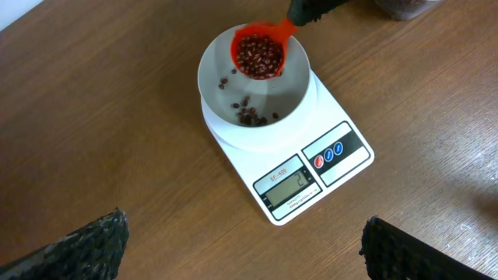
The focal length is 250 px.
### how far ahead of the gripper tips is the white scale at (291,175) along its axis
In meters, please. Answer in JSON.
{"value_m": 0.189}

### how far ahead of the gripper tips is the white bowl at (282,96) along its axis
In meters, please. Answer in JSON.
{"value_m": 0.225}

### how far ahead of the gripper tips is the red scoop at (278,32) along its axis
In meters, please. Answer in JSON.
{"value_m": 0.186}

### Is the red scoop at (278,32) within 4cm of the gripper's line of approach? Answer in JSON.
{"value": false}

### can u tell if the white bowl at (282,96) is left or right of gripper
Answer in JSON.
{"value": "right"}

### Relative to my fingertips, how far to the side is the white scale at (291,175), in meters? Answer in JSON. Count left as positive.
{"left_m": -0.052}

